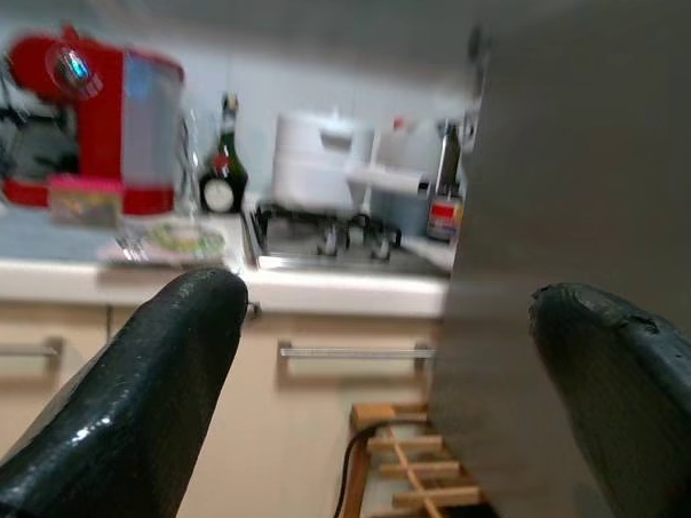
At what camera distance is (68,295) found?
0.47 metres

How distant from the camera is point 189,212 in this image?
2.907ft

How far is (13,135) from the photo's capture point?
80.9 centimetres

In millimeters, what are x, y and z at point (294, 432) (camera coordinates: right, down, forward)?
(-65, 222, 595)

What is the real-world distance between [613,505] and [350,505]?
1.996 ft

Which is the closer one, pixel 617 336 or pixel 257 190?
pixel 617 336

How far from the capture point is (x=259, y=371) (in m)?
0.56

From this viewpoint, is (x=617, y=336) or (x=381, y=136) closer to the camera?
(x=617, y=336)

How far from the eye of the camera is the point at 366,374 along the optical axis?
0.60 meters

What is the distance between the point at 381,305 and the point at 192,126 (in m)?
0.61

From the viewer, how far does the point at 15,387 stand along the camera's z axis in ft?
1.62

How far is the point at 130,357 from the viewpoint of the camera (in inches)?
2.48

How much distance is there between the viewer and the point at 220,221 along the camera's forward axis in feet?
2.86

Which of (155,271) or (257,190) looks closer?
(155,271)

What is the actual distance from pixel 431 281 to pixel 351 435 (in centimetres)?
22.8

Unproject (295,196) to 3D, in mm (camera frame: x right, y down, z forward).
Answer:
(-89, -114, 835)

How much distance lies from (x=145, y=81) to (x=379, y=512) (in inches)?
29.40

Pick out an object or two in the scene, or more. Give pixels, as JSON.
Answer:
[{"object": "red coffee machine", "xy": [96, 118]}, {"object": "gas hob", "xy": [319, 242]}]
